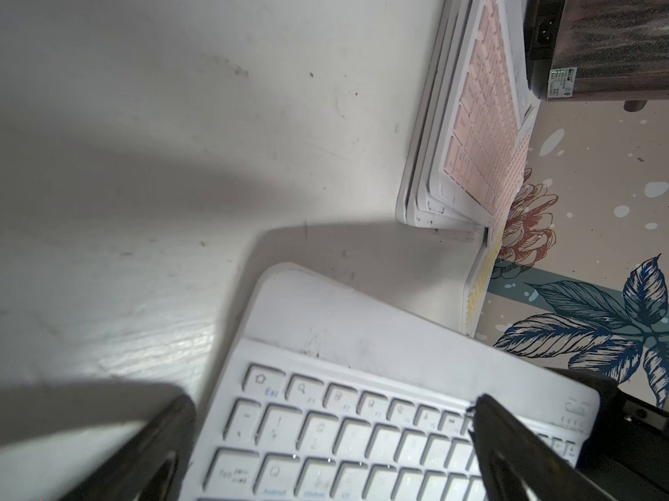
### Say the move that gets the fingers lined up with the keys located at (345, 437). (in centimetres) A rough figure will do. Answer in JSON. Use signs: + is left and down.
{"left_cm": -1, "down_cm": 2}

